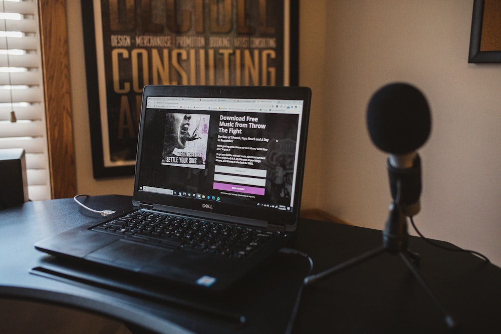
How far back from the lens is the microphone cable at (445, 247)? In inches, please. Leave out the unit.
41.5
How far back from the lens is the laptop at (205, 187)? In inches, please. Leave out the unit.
45.8
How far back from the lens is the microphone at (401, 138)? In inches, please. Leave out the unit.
33.8
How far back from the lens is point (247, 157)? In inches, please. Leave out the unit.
44.5
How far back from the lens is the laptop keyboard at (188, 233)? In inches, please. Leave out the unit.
41.7
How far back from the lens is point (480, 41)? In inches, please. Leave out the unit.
58.8
